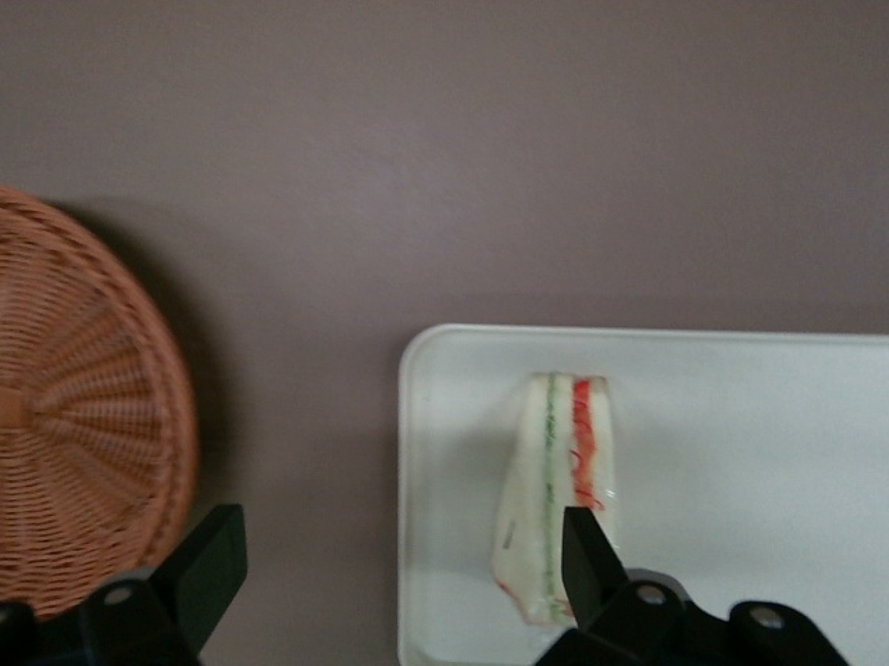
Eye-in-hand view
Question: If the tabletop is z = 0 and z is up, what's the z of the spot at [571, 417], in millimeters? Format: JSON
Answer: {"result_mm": 25}

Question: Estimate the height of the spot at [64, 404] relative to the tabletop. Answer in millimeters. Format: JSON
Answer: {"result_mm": 17}

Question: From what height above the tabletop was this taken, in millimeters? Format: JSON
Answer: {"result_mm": 350}

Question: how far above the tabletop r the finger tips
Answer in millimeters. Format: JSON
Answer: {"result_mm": 196}

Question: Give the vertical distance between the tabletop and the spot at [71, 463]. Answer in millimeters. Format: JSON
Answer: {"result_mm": 15}

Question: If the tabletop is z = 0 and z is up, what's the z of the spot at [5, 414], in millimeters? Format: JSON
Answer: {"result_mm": 19}

